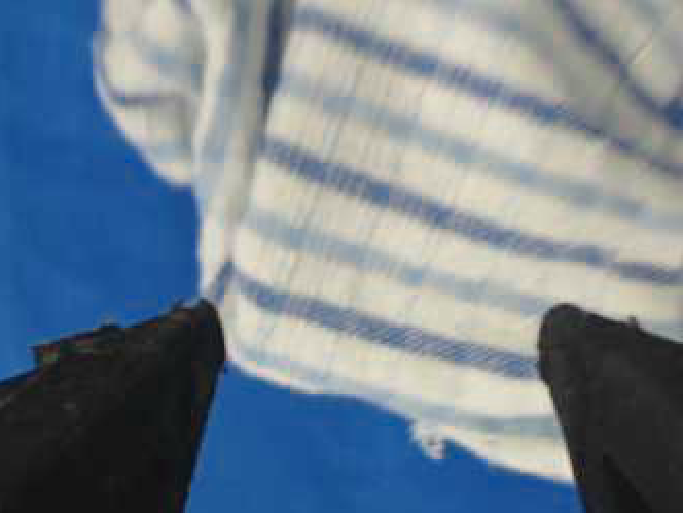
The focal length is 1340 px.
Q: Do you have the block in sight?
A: Nope
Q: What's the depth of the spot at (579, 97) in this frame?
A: 28.9 cm
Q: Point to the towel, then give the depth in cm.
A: (492, 77), 28.5 cm
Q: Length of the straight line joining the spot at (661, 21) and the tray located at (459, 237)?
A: Can't see any tray
